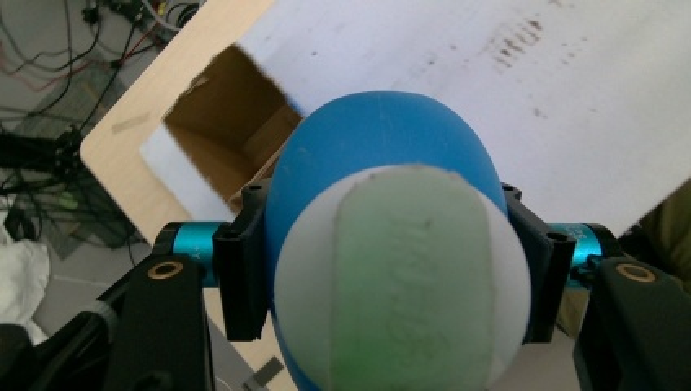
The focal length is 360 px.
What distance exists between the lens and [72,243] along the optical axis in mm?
1375

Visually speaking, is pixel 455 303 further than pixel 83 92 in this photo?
No

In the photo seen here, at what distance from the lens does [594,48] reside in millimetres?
403

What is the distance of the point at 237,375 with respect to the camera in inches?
45.12

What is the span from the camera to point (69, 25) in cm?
137.4

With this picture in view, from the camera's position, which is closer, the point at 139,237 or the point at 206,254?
the point at 206,254

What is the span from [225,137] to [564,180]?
0.396 meters

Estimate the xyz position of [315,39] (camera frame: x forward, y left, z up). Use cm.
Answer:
(46.0, 4.0, 20.3)

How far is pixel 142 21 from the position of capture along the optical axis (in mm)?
1295

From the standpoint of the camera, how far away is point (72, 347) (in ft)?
0.206

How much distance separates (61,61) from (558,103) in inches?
68.19

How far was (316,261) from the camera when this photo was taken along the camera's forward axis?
62 millimetres

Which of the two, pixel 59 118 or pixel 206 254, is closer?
pixel 206 254

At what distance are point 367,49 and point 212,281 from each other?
422 mm

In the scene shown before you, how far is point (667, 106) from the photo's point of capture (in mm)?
389

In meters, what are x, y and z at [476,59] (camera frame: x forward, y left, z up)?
(0.425, -0.158, 0.164)

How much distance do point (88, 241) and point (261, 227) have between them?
1615mm
